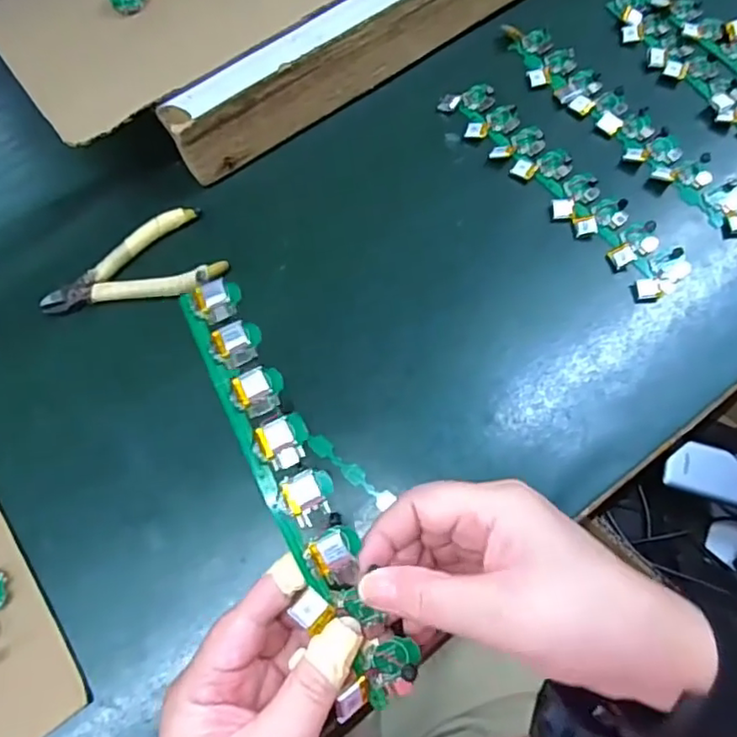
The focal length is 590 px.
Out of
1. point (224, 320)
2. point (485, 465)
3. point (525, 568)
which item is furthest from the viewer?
point (485, 465)

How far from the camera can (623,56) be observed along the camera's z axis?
48.6 cm

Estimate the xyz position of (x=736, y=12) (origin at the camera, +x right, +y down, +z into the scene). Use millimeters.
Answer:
(308, -298, 495)

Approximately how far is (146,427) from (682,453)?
18.74 inches

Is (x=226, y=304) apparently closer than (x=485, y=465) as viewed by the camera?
Yes

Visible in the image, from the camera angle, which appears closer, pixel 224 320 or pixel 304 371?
pixel 224 320

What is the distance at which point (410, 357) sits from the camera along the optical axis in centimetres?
40.6

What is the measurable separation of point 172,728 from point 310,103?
16.05 inches

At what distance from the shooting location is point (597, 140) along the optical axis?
0.458 m

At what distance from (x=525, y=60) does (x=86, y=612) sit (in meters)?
0.518

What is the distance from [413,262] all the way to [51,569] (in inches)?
12.11

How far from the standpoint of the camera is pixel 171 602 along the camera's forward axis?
1.162 ft

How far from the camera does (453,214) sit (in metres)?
0.444

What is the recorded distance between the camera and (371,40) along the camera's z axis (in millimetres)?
435

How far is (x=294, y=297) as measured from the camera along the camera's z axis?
0.416m

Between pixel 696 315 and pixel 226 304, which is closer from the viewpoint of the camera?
pixel 226 304

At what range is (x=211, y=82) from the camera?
0.403 meters

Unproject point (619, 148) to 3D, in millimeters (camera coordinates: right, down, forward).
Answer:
(192, -169, 453)

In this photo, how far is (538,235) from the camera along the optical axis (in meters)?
0.434

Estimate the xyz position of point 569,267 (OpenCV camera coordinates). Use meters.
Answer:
(0.144, -0.073, 0.425)

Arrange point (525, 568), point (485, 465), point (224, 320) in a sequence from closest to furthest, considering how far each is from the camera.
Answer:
point (525, 568) → point (224, 320) → point (485, 465)

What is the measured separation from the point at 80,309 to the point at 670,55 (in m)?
0.504

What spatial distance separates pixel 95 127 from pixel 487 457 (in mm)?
334
